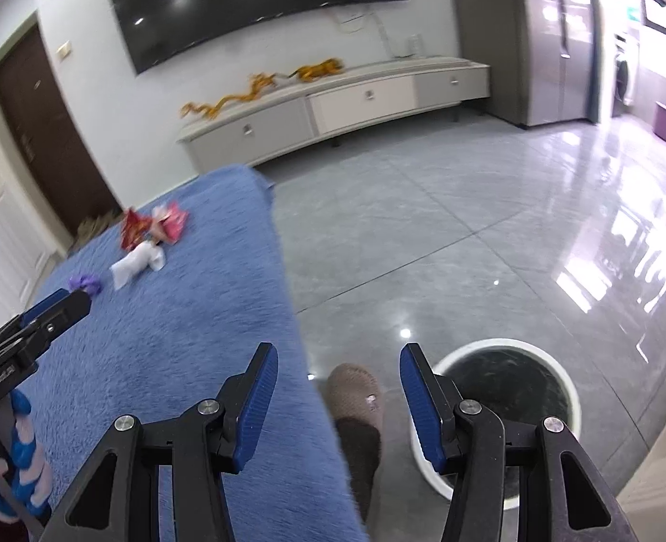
Locate a white-rimmed bin and estimate the distance from the camera (metres).
=> [509, 379], 0.40 m
